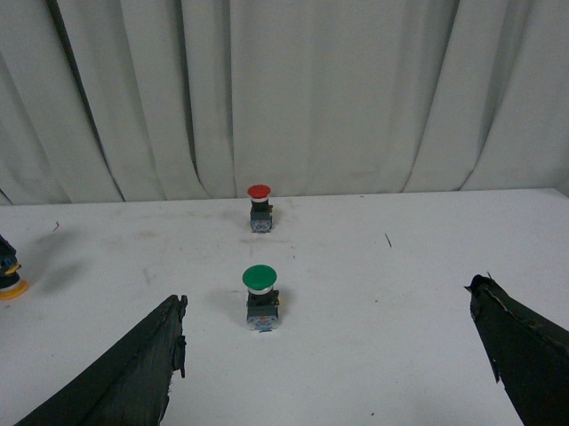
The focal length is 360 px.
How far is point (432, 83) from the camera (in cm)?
58.1
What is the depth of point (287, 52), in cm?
53.7
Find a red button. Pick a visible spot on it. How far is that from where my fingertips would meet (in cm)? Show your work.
Where the fingertips would meet: at (312, 296), depth ≈ 10.0 cm
Red button: at (258, 191), depth ≈ 57.5 cm
Ahead = object depth − fingertip depth = 57.5 − 10.0 = 47.5 cm
Right of the fingertips ≈ -5.1 cm
Down from the fingertips ≈ -6.5 cm
Straight-line distance = √(ahead² + right² + down²) = √(47.5² + (-5.1)² + (-6.5)²) = 48.2 cm
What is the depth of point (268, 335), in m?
0.415
